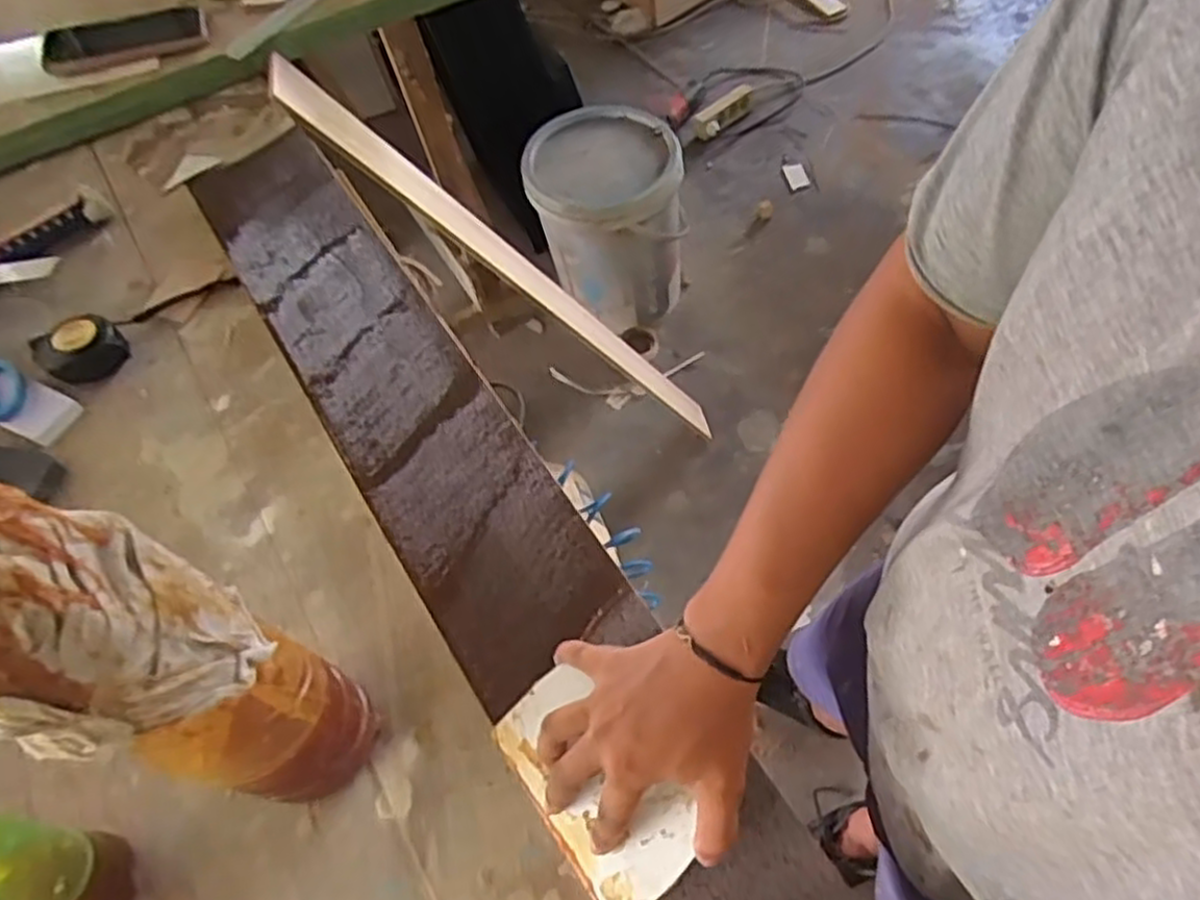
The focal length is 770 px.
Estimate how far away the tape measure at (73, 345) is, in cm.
67.7
